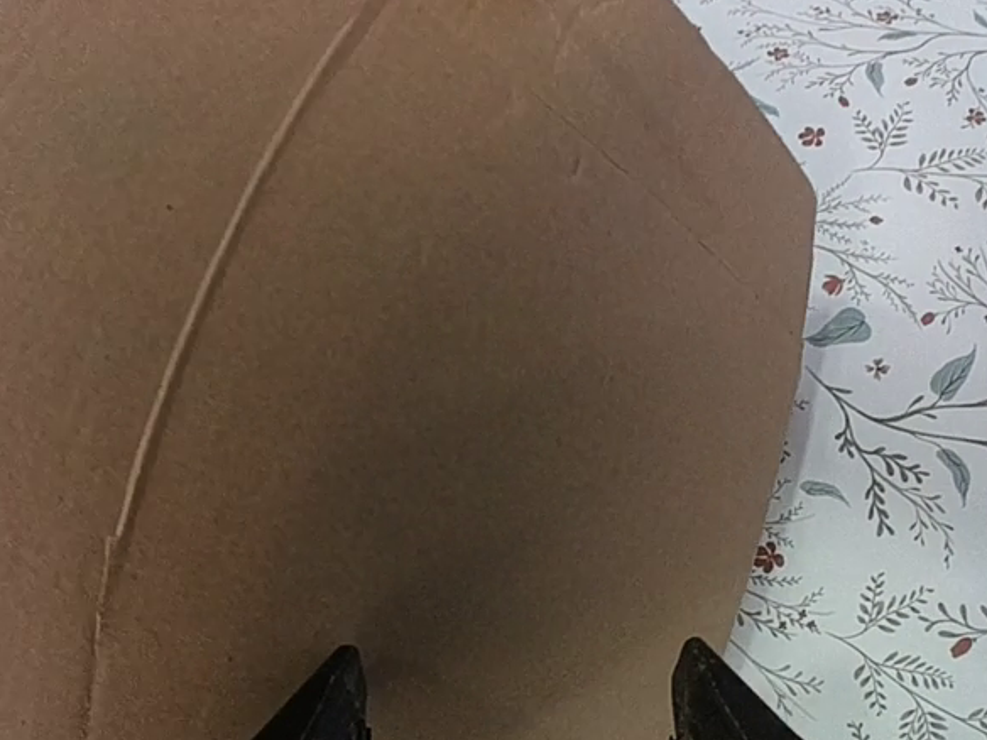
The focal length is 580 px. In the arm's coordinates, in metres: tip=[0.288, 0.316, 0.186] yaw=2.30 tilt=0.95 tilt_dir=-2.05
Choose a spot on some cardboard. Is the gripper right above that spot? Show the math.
Cardboard: at (386, 301)
Spot straight below the gripper: (608, 654)
Offset right in the picture ~ -0.009 m
Offset up in the picture ~ 0.062 m
Picture right, in the arm's axes = (cos(yaw), sin(yaw)) = (cos(2.30), sin(2.30)) = (-0.666, 0.746)
Picture up, in the arm's axes = (-sin(yaw), cos(yaw)) = (-0.746, -0.666)
Move = offset right * picture right + offset up * picture up = -0.009 * (-0.666, 0.746) + 0.062 * (-0.746, -0.666) = (-0.040, -0.048) m
Goal = tip + move = (0.288, 0.316) + (-0.040, -0.048) = (0.248, 0.268) m
Distance to move = sqrt((-0.040)**2 + (-0.048)**2) = 0.062 m
Lined up (within 0.02 m)? 0.062 >= 0.02, so no
